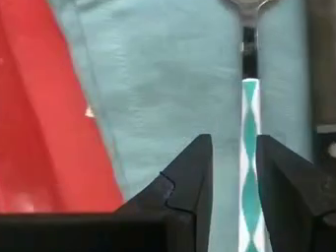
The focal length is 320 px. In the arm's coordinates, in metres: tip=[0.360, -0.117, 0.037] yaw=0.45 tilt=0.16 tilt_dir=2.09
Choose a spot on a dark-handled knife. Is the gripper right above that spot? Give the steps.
Dark-handled knife: at (330, 44)
Spot straight below the gripper: (233, 125)
Error right in the image ≈ 0.037 m
Error up in the image ≈ 0.035 m
Image right, in the arm's axes = (cos(yaw), sin(yaw)) = (cos(0.45), sin(0.45)) = (0.900, 0.435)
Image up, in the arm's axes = (-sin(yaw), cos(yaw)) = (-0.435, 0.900)
Move = error right * image right + error up * image up = 0.037 * (0.900, 0.435) + 0.035 * (-0.435, 0.900) = (0.018, 0.048) m
Target = tip + move = (0.360, -0.117) + (0.018, 0.048) = (0.378, -0.069) m
Length of the move = sqrt(0.018^2 + 0.048^2) = 0.051 m
Lined up (within 0.02 m)? 0.051 >= 0.02, so no
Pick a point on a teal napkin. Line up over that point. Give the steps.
Teal napkin: at (149, 64)
Spot straight below the gripper: (233, 125)
Error right in the image ≈ -0.037 m
Error up in the image ≈ 0.027 m
Image right, in the arm's axes = (cos(yaw), sin(yaw)) = (cos(0.45), sin(0.45)) = (0.900, 0.435)
Image up, in the arm's axes = (-sin(yaw), cos(yaw)) = (-0.435, 0.900)
Move = error right * image right + error up * image up = -0.037 * (0.900, 0.435) + 0.027 * (-0.435, 0.900) = (-0.045, 0.008) m
Target = tip + move = (0.360, -0.117) + (-0.045, 0.008) = (0.315, -0.109) m
Length of the move = sqrt((-0.045)^2 + 0.008^2) = 0.046 m
Lined up already (within 0.02 m)? 0.046 >= 0.02, so no
